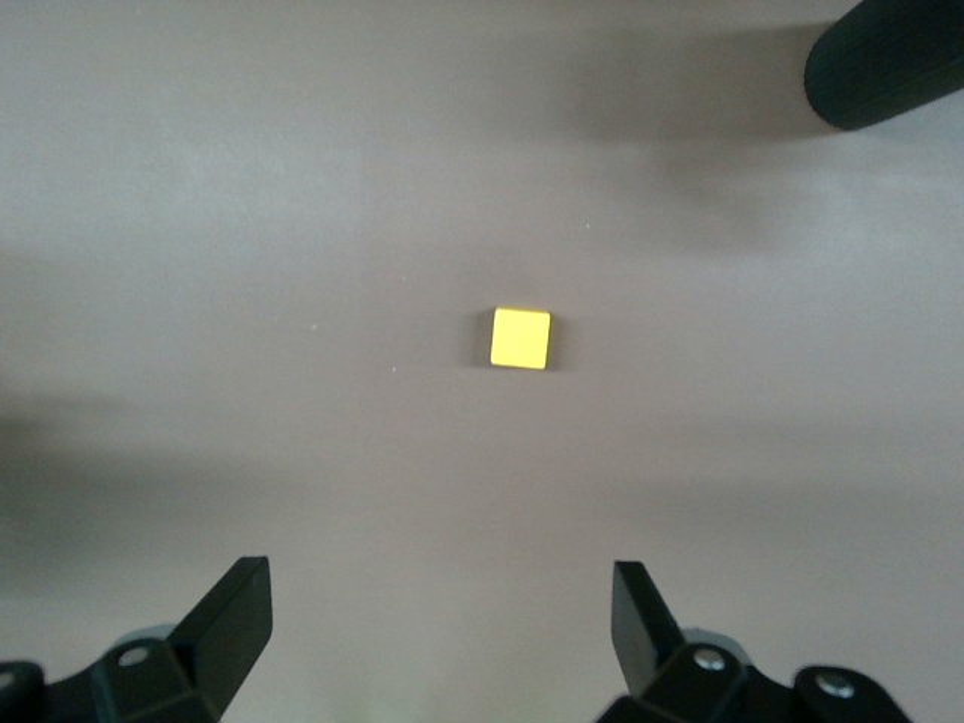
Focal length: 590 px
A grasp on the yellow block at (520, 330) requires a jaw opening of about 4.8 centimeters.
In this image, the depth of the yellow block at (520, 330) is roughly 52.0 centimeters.
